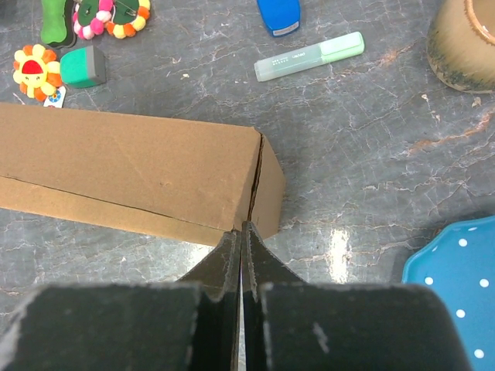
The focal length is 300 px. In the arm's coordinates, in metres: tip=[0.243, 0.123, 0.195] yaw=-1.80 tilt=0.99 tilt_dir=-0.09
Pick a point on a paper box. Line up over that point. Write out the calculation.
Paper box: pixel (181, 179)
Where the gripper would land: (276, 223)
Offset right in the image ≈ -0.031 m
Offset up in the image ≈ 0.025 m
Image right, in the arm's axes = (cos(yaw), sin(yaw)) = (cos(-1.80), sin(-1.80)) = (-0.227, -0.974)
Image up, in the arm's axes = (-sin(yaw), cos(yaw)) = (0.974, -0.227)
Move = offset right × image right + offset up × image up = -0.031 × (-0.227, -0.974) + 0.025 × (0.974, -0.227) = (0.031, 0.025) m
Target = tip + move = (0.243, 0.123) + (0.031, 0.025) = (0.274, 0.148) m
Distance to move = √(0.031² + 0.025²) = 0.040 m
Lined up already (within 0.02 m)? 0.040 ≥ 0.02, so no
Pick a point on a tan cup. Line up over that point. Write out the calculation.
Tan cup: pixel (459, 42)
Where the gripper would land: (276, 223)
Offset right in the image ≈ 0.154 m
Offset up in the image ≈ 0.144 m
Image right, in the arm's axes = (cos(yaw), sin(yaw)) = (cos(-1.80), sin(-1.80)) = (-0.227, -0.974)
Image up, in the arm's axes = (-sin(yaw), cos(yaw)) = (0.974, -0.227)
Move = offset right × image right + offset up × image up = 0.154 × (-0.227, -0.974) + 0.144 × (0.974, -0.227) = (0.105, -0.183) m
Target = tip + move = (0.243, 0.123) + (0.105, -0.183) = (0.348, -0.060) m
Distance to move = √(0.105² + (-0.183)²) = 0.211 m
Lined up already (within 0.02 m)? 0.211 ≥ 0.02, so no
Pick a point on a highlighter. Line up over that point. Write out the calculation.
Highlighter: pixel (344, 46)
Where the gripper would land: (276, 223)
Offset right in the image ≈ 0.073 m
Offset up in the image ≈ 0.182 m
Image right, in the arm's axes = (cos(yaw), sin(yaw)) = (cos(-1.80), sin(-1.80)) = (-0.227, -0.974)
Image up, in the arm's axes = (-sin(yaw), cos(yaw)) = (0.974, -0.227)
Move = offset right × image right + offset up × image up = 0.073 × (-0.227, -0.974) + 0.182 × (0.974, -0.227) = (0.161, -0.112) m
Target = tip + move = (0.243, 0.123) + (0.161, -0.112) = (0.404, 0.011) m
Distance to move = √(0.161² + (-0.112)²) = 0.196 m
Lined up already (within 0.02 m)? 0.196 ≥ 0.02, so no
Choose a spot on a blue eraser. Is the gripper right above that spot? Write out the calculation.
Blue eraser: pixel (281, 15)
Where the gripper would land: (276, 223)
Offset right in the image ≈ 0.008 m
Offset up in the image ≈ 0.225 m
Image right, in the arm's axes = (cos(yaw), sin(yaw)) = (cos(-1.80), sin(-1.80)) = (-0.227, -0.974)
Image up, in the arm's axes = (-sin(yaw), cos(yaw)) = (0.974, -0.227)
Move = offset right × image right + offset up × image up = 0.008 × (-0.227, -0.974) + 0.225 × (0.974, -0.227) = (0.217, -0.059) m
Target = tip + move = (0.243, 0.123) + (0.217, -0.059) = (0.460, 0.064) m
Distance to move = √(0.217² + (-0.059)²) = 0.225 m
Lined up (within 0.02 m)? 0.225 ≥ 0.02, so no
